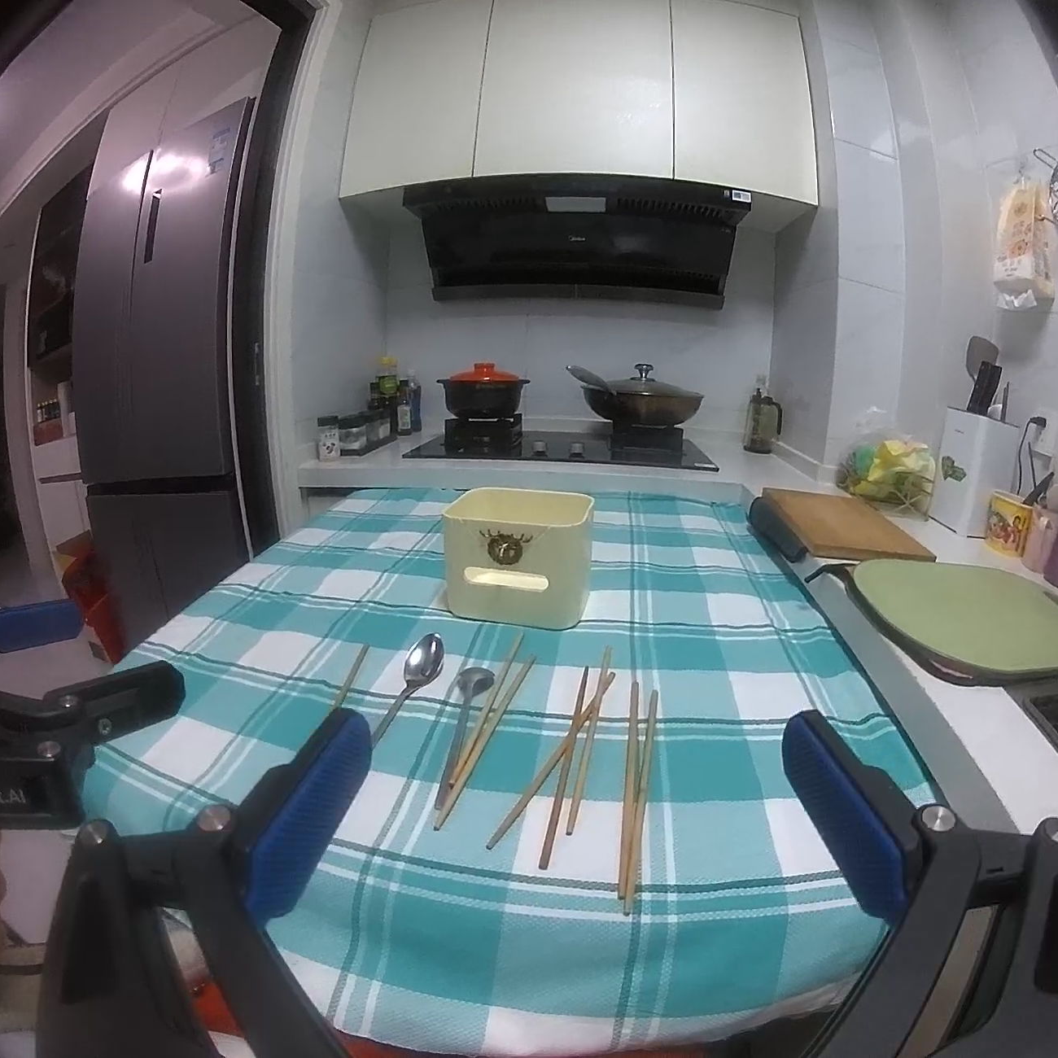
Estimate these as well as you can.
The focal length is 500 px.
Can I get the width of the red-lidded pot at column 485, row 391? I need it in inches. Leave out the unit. 7.9
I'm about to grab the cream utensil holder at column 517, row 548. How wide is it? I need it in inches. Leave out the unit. 6.4
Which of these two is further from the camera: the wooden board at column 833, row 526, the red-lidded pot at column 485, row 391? red-lidded pot
